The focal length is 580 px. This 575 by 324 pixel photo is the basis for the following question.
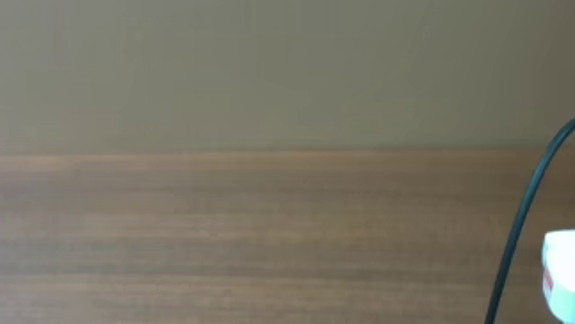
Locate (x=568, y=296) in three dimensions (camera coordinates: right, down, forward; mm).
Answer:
(159, 76, 313)

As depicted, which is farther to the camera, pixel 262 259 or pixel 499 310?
pixel 262 259

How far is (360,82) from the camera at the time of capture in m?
0.612

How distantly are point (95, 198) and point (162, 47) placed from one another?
0.569 feet

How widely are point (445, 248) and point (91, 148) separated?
443 mm

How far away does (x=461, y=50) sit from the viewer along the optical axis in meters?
0.579

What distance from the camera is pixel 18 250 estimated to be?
507 mm

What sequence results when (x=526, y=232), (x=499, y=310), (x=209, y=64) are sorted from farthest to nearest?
1. (x=209, y=64)
2. (x=526, y=232)
3. (x=499, y=310)

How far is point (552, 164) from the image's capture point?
0.554 metres

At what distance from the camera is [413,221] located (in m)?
0.484

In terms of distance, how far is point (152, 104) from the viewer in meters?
0.661

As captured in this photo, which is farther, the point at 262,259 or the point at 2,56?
the point at 2,56

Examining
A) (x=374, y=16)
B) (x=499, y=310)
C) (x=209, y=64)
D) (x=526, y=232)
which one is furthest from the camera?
(x=209, y=64)

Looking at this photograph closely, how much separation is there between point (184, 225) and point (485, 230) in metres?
0.257

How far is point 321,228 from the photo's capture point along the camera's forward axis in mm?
490

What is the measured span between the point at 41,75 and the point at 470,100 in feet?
1.551

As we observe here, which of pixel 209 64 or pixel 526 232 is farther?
pixel 209 64

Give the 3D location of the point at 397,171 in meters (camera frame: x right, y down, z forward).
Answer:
(0.112, 0.010, 0.573)

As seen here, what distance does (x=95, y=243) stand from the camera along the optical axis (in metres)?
0.506

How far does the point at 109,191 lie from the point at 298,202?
19.7cm

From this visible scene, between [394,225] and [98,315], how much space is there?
23.7 centimetres

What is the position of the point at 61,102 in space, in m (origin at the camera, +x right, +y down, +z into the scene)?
(-0.254, -0.068, 0.678)

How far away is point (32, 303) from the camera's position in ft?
1.427
